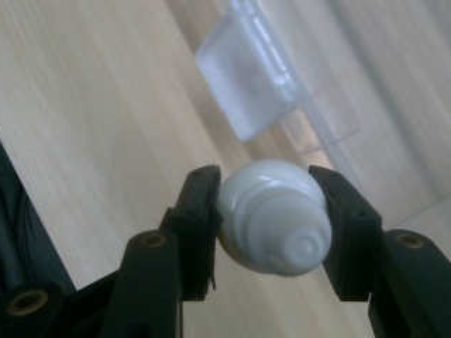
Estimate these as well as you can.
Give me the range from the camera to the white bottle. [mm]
~70 millimetres
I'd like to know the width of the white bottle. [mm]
~27 millimetres
